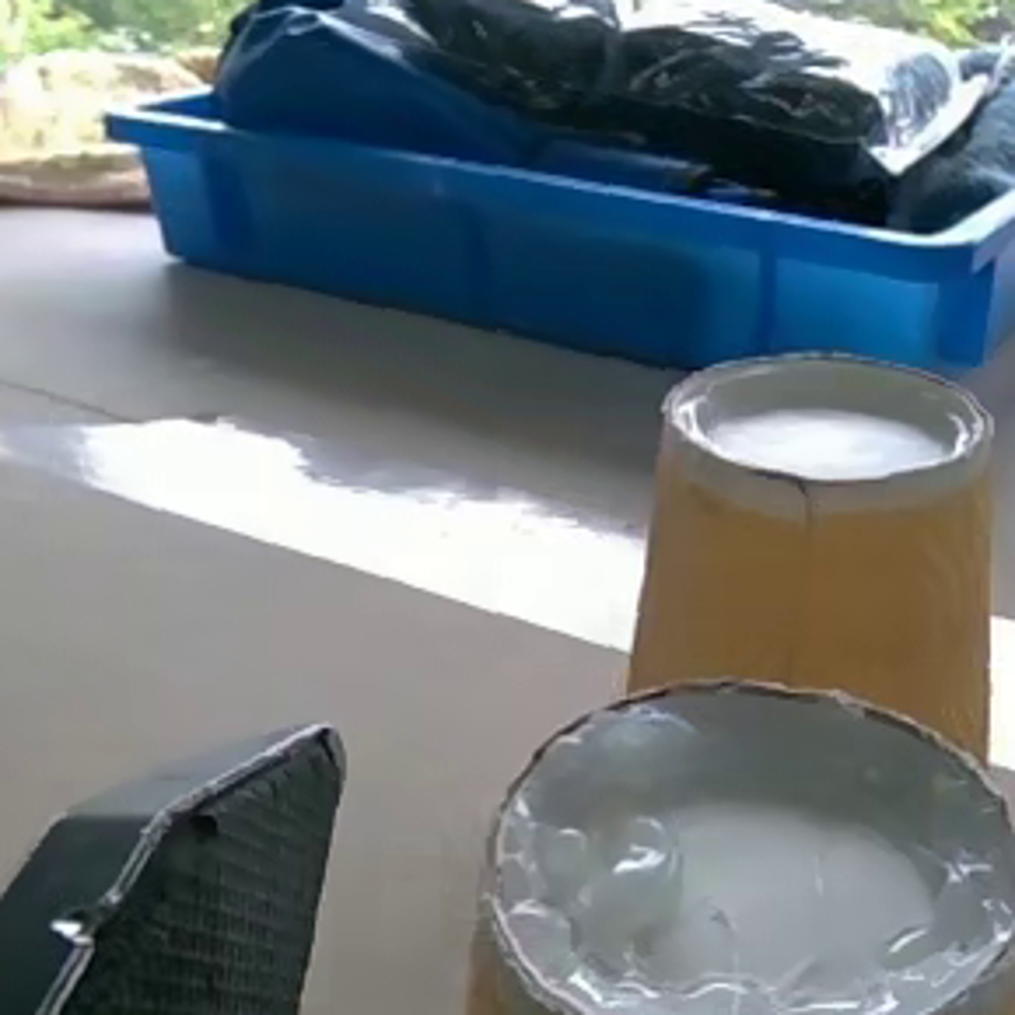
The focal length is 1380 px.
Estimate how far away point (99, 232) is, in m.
0.60
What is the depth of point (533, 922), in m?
0.11
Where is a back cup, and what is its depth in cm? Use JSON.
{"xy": [810, 540], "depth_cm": 19.1}
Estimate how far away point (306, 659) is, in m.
0.30
